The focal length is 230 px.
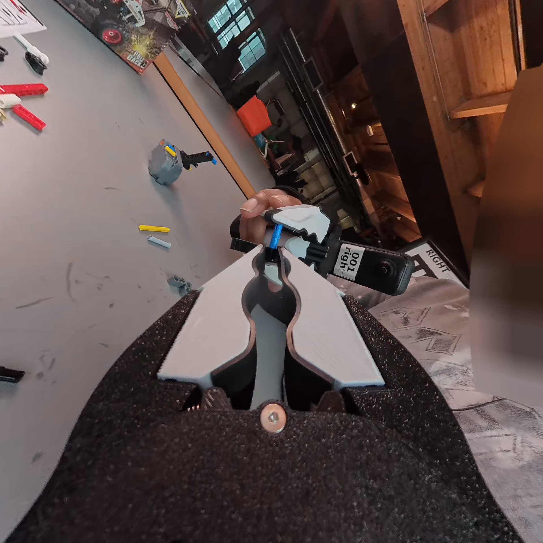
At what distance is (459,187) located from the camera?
12.012ft

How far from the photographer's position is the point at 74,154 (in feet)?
0.63

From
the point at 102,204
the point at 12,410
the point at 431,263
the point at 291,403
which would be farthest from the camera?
the point at 431,263

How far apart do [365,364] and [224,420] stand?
0.04m

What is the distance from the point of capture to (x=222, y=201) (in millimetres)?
475

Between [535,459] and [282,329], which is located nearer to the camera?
[535,459]

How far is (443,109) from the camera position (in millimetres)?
3218

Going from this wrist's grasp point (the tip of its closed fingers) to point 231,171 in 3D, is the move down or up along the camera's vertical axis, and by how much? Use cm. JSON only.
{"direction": "up", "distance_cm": 27.1}

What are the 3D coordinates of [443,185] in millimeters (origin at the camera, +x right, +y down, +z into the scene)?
(2724, -1361, 3611)

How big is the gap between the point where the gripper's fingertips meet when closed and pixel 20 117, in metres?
0.21

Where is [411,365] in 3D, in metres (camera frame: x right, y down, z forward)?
(0.042, 0.028, 0.068)

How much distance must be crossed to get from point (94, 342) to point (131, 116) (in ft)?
1.08

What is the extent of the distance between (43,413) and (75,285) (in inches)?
2.76

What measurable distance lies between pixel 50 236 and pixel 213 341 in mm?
145

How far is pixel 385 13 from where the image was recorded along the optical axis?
293.2 centimetres

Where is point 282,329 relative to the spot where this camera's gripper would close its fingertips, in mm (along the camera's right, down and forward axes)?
(20, 119, 254)

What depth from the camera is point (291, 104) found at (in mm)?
4934

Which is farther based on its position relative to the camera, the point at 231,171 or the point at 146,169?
the point at 231,171

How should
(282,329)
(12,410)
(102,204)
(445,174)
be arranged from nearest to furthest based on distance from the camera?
1. (12,410)
2. (102,204)
3. (282,329)
4. (445,174)

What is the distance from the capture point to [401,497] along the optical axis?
4.1cm

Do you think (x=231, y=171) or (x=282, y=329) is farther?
(x=231, y=171)

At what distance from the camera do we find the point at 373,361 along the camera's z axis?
0.225ft

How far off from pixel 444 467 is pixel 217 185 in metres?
0.53

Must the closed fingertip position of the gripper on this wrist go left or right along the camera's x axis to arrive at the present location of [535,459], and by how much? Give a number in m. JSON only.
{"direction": "right", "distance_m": 0.202}

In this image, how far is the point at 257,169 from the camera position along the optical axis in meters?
1.04

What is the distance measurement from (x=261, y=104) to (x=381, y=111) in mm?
2445

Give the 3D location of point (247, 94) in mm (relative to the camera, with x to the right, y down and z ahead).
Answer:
(-382, -2862, 3686)
